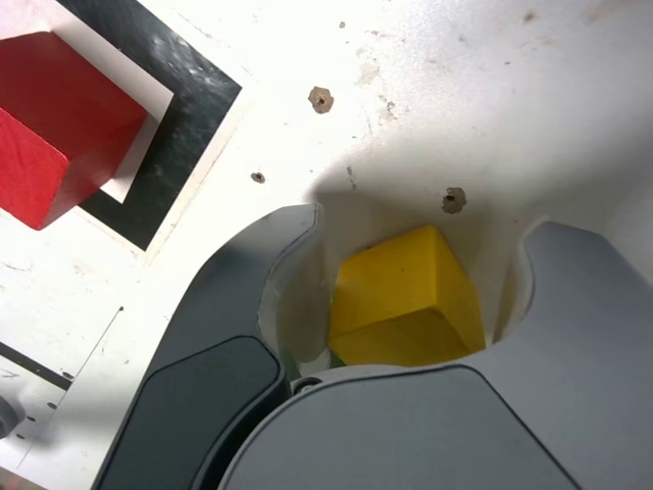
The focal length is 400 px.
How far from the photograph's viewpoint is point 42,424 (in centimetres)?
34.9

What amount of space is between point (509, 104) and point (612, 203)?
1.86 inches

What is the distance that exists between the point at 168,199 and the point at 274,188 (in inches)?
1.91

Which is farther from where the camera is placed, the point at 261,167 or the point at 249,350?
the point at 261,167

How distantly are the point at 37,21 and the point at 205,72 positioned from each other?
60mm

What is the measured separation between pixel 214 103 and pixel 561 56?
105 mm

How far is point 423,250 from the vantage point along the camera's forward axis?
0.130 meters

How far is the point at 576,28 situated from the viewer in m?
0.101

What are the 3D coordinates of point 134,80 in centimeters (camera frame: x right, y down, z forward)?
(-6.6, -5.7, 13.7)

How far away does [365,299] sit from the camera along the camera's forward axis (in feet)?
0.426

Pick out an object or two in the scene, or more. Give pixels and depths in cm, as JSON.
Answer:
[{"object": "yellow cube", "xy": [409, 295], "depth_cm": 11.9}, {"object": "red cube", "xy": [56, 124], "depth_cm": 11.6}]

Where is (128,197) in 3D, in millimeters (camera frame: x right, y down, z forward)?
(-84, -21, 170)

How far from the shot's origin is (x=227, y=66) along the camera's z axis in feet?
0.417

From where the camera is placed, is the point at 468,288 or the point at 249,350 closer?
the point at 249,350

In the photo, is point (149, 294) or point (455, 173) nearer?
point (455, 173)

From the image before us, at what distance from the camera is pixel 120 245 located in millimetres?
188

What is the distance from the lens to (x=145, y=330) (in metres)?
0.225

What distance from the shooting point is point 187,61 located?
129 mm
